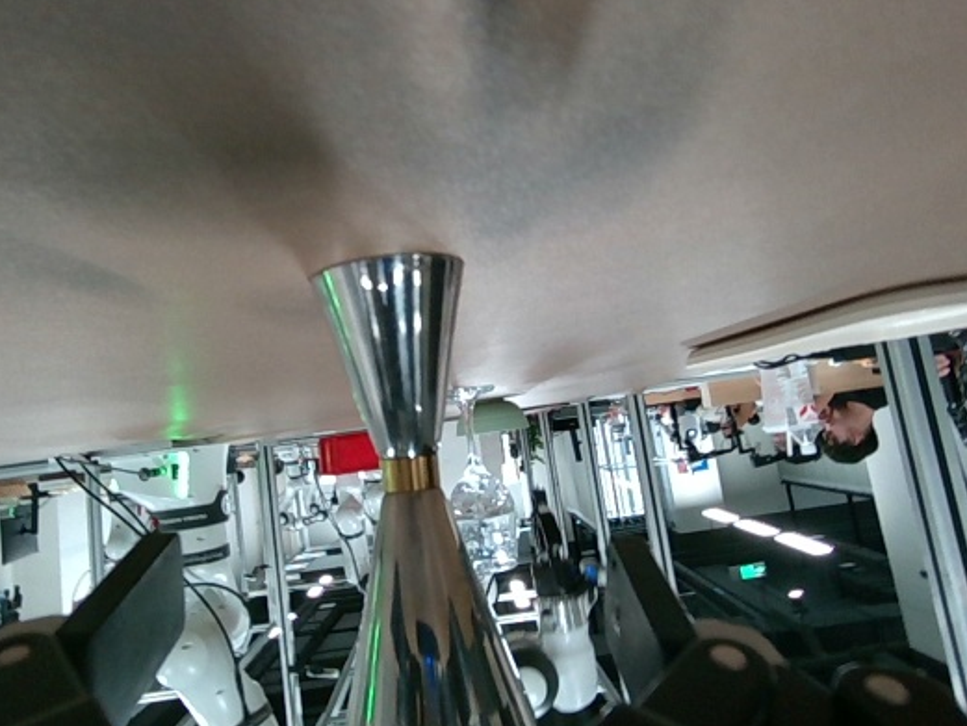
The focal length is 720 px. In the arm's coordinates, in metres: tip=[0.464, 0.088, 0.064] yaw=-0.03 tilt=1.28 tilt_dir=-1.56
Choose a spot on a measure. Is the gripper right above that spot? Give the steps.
Measure: at (392, 353)
Going straight down, the gripper lands at: (394, 577)
Gap right in the image ≈ 0.006 m
Gap up in the image ≈ -0.003 m
Image right, in the arm's axes = (cos(yaw), sin(yaw)) = (cos(-0.03), sin(-0.03)) = (1.000, -0.030)
Image up, in the arm's axes = (-sin(yaw), cos(yaw)) = (0.030, 1.000)
Move = gap right × image right + gap up × image up = 0.006 × (1.000, -0.030) + (-0.003) × (0.030, 1.000) = (0.006, -0.003) m
Target = tip + move = (0.464, 0.088) + (0.006, -0.003) = (0.470, 0.085) m
Distance to move = √(0.006² + (-0.003)²) = 0.007 m
Lined up (within 0.02 m)? 0.007 < 0.02, so yes
